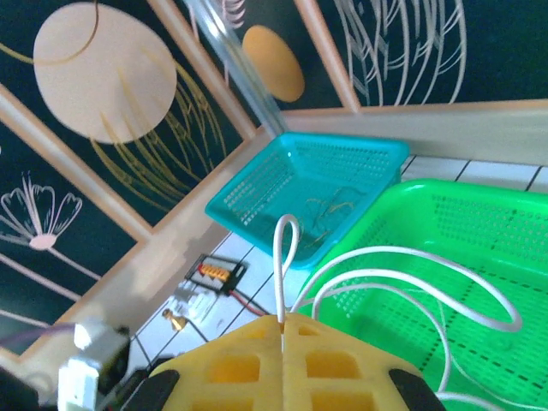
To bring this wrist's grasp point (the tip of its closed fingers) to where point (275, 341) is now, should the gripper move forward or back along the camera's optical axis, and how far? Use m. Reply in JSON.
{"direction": "back", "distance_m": 0.018}

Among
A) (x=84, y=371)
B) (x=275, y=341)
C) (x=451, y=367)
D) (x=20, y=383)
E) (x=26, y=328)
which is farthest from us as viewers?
(x=26, y=328)

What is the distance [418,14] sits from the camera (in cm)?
44.6

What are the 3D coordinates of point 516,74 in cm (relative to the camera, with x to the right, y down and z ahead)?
(30.5, -16.8, 41.9)

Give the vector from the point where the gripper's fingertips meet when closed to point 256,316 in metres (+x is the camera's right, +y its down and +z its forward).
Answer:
(-0.031, 0.145, 0.473)

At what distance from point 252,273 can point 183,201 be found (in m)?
0.26

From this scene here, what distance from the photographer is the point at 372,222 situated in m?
0.46

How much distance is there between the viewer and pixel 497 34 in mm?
401

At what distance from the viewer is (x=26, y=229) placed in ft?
2.04

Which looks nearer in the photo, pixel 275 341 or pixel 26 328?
pixel 275 341

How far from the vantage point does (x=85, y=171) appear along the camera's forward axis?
662 millimetres

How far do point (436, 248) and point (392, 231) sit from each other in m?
0.07

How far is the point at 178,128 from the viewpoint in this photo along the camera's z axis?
75.3 cm

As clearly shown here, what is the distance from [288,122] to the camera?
863 mm

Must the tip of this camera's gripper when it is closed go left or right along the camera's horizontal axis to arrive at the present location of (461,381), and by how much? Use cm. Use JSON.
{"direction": "right", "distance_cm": 19.4}

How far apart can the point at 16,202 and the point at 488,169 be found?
2.658 feet

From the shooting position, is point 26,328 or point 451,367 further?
point 26,328

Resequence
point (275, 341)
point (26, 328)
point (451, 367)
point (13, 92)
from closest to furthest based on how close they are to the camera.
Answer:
point (275, 341) → point (451, 367) → point (13, 92) → point (26, 328)

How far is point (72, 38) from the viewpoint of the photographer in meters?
0.61

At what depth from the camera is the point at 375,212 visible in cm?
46.1

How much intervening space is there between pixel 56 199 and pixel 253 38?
513 millimetres

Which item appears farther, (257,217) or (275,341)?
(257,217)

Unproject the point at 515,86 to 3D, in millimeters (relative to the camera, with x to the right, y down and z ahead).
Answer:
(311, -158, 431)

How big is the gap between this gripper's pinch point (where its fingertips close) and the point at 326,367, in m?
0.02

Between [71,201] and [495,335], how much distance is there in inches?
28.28

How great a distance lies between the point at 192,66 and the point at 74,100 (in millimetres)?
250

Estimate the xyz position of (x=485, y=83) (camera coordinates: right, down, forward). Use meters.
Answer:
(0.287, -0.170, 0.453)
